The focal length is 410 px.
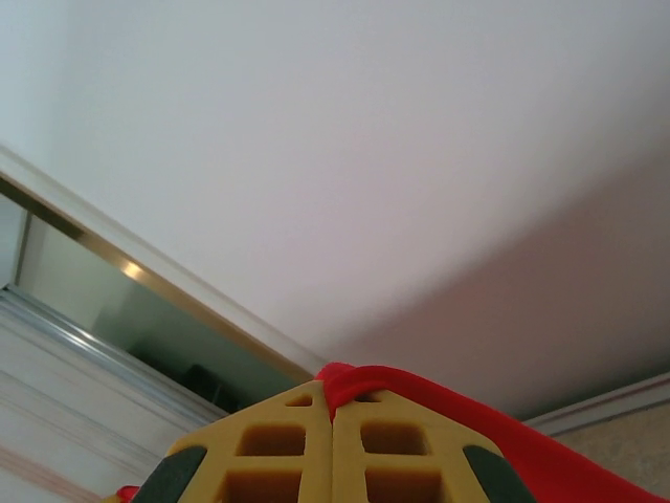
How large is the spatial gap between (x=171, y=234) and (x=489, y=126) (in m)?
0.567

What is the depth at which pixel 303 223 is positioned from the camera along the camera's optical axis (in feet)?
2.200

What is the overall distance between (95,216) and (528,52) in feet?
2.486

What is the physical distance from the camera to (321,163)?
59.4 cm

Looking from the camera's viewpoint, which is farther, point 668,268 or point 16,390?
point 16,390

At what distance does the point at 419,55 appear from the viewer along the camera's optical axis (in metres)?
0.476

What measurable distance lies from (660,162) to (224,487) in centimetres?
60.2

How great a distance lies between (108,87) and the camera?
0.598 metres

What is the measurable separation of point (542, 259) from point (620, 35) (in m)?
0.298

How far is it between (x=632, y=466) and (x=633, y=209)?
1.174 feet

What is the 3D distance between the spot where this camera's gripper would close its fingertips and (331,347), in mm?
781

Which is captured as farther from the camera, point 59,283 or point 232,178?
point 59,283

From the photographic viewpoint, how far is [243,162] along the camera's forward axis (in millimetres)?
625

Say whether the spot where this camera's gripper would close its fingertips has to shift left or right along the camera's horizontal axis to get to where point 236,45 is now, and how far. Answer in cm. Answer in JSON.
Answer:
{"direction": "left", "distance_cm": 12.2}

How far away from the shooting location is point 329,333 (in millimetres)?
830

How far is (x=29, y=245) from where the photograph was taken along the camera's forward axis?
3.243 m

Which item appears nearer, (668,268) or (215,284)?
(668,268)

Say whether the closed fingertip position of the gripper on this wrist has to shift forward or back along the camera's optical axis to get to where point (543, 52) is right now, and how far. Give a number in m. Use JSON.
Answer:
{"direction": "forward", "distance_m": 0.351}

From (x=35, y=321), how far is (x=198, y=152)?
0.584 m

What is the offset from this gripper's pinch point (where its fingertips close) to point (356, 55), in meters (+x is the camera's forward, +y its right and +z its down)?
(0.398, 0.028, -0.266)

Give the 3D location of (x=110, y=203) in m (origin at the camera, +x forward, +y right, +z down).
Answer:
(0.749, -0.406, -0.082)

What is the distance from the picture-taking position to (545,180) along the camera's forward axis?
530 millimetres

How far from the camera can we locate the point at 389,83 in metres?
0.503

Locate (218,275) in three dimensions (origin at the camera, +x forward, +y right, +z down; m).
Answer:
(0.801, -0.222, 0.051)

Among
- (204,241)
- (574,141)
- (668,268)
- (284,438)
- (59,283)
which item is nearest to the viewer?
(284,438)

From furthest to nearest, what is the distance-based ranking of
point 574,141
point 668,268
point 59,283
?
1. point 59,283
2. point 668,268
3. point 574,141

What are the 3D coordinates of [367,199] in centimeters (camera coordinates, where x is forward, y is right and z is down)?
(61.3, 5.3, -7.3)
